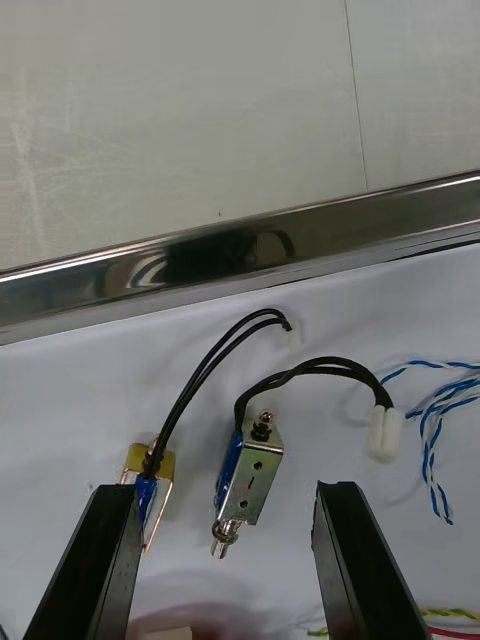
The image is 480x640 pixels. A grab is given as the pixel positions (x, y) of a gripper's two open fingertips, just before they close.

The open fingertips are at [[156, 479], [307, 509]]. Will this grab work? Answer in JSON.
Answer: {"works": false, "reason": "blocked"}

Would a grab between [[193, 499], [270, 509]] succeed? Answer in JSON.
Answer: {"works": true}

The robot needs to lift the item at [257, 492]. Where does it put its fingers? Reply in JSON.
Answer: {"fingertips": [[192, 481], [281, 493]]}

